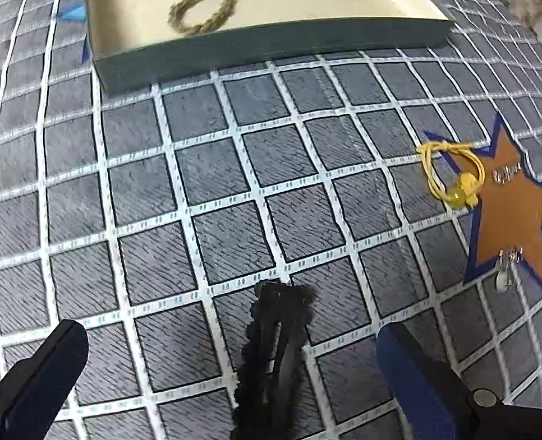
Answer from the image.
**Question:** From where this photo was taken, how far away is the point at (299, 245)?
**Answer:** 6.9 inches

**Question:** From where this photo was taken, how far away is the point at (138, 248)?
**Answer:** 6.4 inches

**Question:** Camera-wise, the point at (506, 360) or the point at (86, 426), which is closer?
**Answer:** the point at (86, 426)

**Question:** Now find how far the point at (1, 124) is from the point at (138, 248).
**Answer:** 5.5 inches

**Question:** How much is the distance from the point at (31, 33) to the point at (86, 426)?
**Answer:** 11.7 inches

